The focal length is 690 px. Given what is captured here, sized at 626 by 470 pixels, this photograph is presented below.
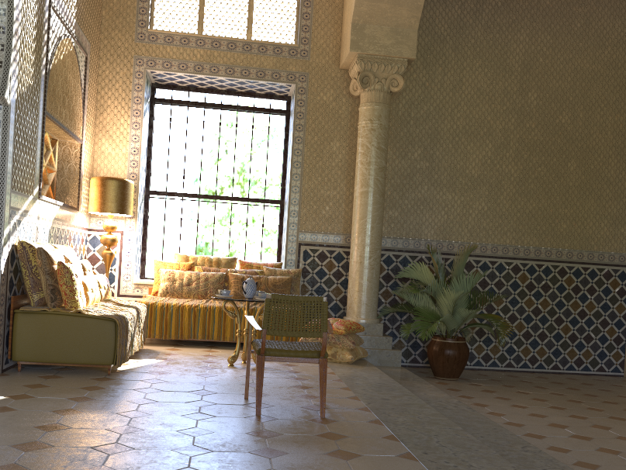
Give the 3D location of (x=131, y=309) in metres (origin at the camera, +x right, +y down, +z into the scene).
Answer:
(-2.58, 1.06, 9.71)

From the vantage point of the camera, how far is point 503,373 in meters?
13.4

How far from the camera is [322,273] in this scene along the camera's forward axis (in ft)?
43.7

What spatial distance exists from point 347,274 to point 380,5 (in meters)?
4.93

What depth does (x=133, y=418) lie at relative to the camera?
6.22 metres

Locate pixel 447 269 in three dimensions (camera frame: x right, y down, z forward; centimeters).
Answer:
(267, 69, 1363)

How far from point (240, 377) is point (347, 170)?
19.0ft

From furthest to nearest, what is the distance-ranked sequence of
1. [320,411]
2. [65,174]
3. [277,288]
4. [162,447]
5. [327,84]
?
1. [327,84]
2. [277,288]
3. [65,174]
4. [320,411]
5. [162,447]

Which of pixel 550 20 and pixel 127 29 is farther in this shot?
pixel 550 20

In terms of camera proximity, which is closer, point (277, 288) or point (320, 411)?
point (320, 411)

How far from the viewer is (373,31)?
40.9 feet

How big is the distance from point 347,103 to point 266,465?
957cm

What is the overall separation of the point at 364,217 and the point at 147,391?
6.07 meters

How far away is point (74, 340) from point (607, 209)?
1081 cm

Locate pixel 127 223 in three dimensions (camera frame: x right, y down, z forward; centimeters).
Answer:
(-346, -20, 1289)

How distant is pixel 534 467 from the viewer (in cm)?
607

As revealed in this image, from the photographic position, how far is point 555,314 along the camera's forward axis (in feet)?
45.5

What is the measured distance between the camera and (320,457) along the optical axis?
529cm

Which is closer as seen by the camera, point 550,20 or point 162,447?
point 162,447

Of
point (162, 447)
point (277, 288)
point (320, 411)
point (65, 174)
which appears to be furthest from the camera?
point (277, 288)

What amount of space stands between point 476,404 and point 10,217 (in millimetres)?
6790

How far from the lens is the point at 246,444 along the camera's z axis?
5.55 metres

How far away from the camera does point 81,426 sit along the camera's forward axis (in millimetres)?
5827
